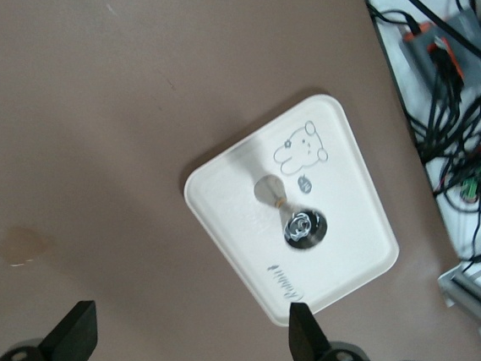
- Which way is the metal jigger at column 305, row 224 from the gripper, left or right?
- Right.
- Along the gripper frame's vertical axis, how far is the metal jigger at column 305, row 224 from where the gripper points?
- Up: 21 millimeters.
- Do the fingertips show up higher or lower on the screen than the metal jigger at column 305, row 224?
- Lower.
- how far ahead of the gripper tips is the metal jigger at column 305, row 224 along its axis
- 169 millimeters.
